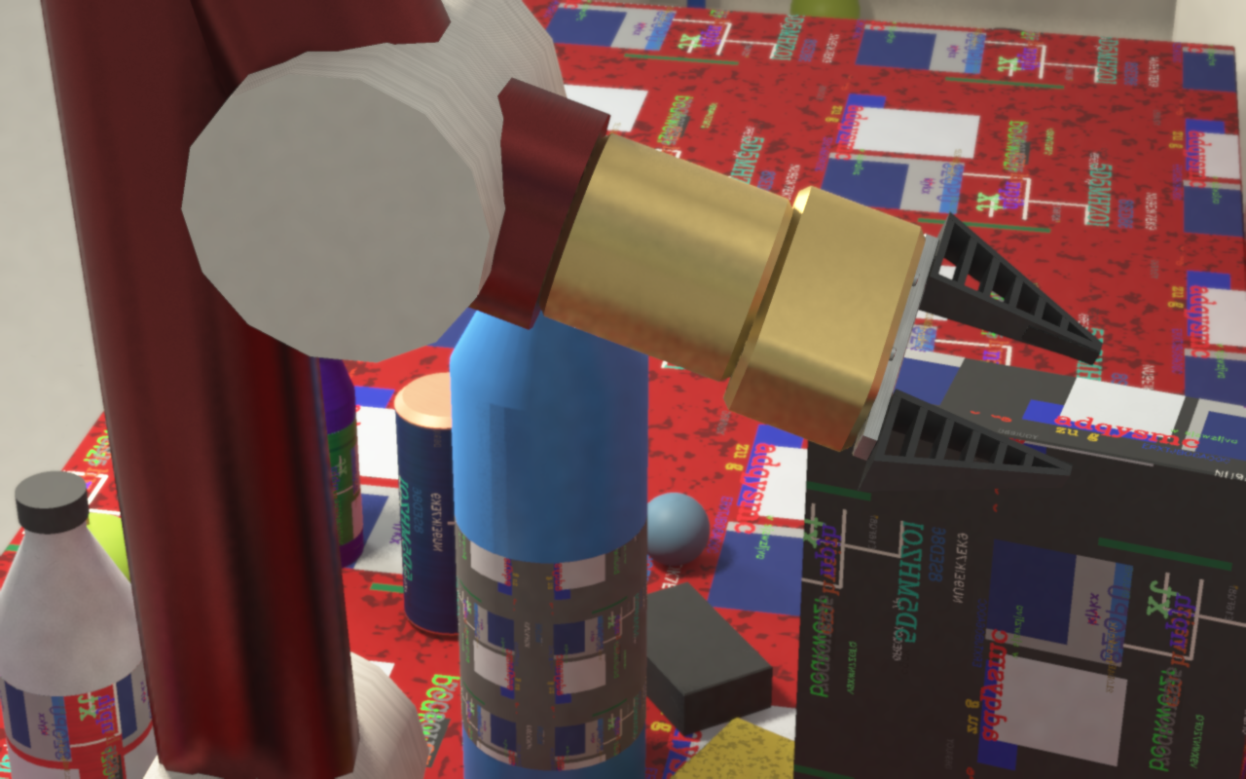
Query: What depth does the camera see the ball at pixel 677,529 at (cm)? Format: JSON
Result: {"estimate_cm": 140.3}
Query: Quick one: depth of the box at pixel 700,663 (cm)? Format: JSON
Result: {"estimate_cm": 130.4}
Query: How far is pixel 501,98 from me, looking through this camera (cm)? Format: JSON
Result: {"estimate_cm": 88.2}
Query: distance from camera to the bottle at pixel 69,647 (cm)? Format: JSON
Result: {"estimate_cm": 110.5}
